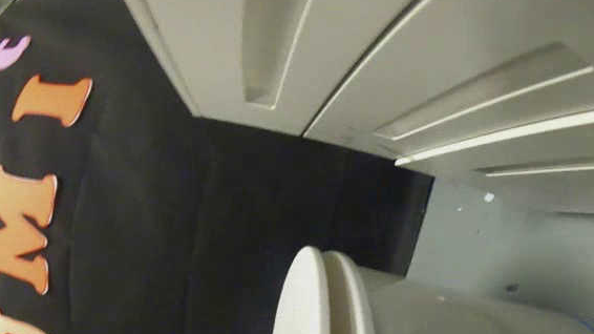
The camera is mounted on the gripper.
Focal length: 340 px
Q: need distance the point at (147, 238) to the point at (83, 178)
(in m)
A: 0.256
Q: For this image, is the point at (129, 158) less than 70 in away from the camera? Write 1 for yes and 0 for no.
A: 1
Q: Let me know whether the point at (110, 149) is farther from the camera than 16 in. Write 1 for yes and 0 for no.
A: 1
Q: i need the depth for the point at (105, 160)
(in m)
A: 0.776
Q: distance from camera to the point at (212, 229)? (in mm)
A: 814
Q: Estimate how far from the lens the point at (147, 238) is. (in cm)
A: 79.6
